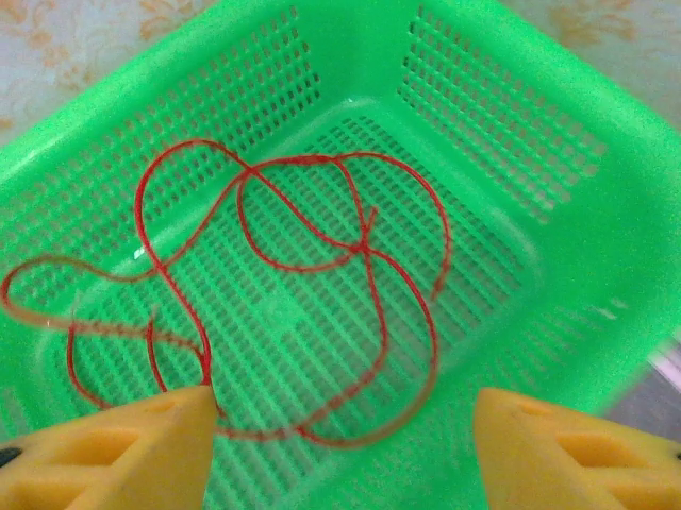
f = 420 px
Query: If you measured from the camera, how much farther would the spot at [435, 184] be than the spot at [569, 121] in centimetres? Digits only.
Result: 8.5
Query: So how far away from us is the spot at [545, 482] in this picture in centimetres? Digits only.
Result: 6.3
Query: Which one is less deep in the scene, the spot at [265, 67] or the spot at [68, 436]?
Result: spot at [68, 436]
Query: Quick one: depth of the spot at [376, 329] in centimetres? Digits only.
Result: 25.4
